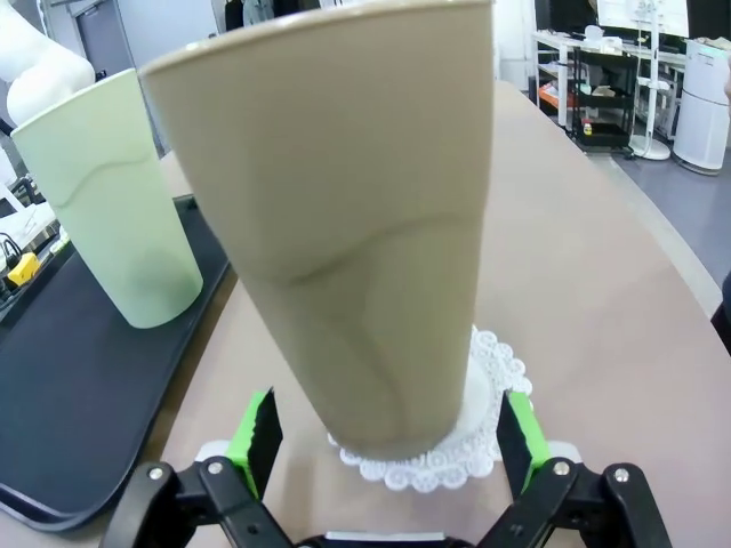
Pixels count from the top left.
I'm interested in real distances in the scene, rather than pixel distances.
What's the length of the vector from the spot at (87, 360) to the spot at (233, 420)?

around 5.5 inches

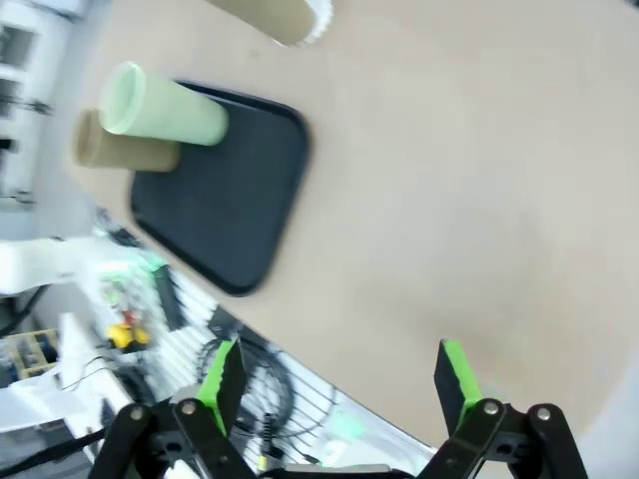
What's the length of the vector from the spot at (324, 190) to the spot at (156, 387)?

around 29.8 inches

